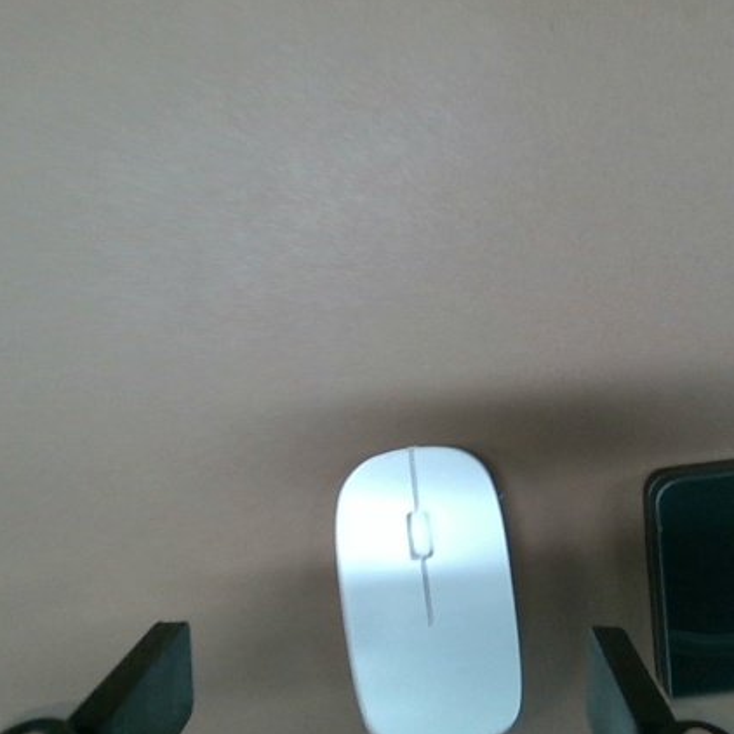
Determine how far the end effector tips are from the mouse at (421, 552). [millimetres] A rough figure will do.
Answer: 66
